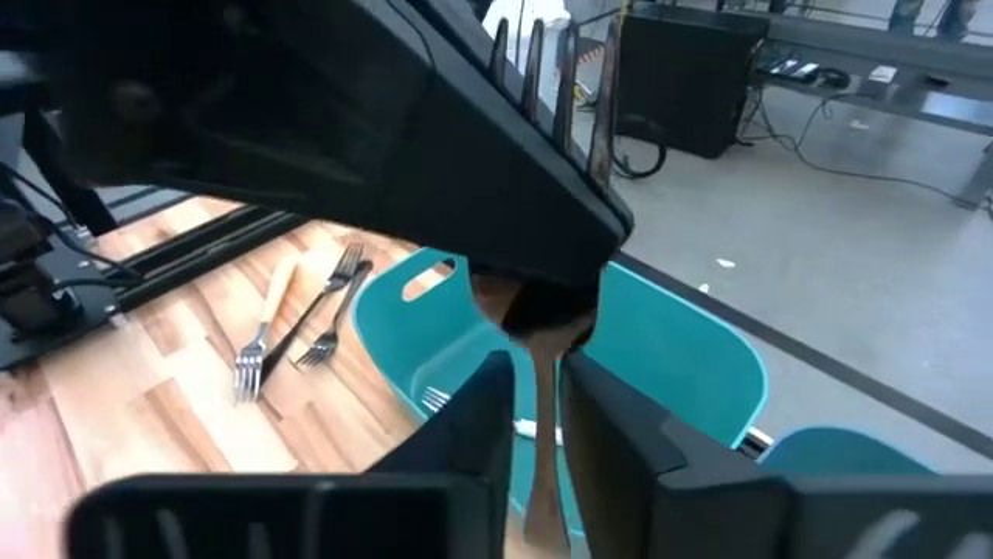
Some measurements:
> How distant is the teal bin seen at (x=681, y=365) from the gripper fingertips in inches? Just the number.
12.6
> How far into the scene is the fork seen at (x=546, y=387), counting from the camera in inches? Just the number.
4.5
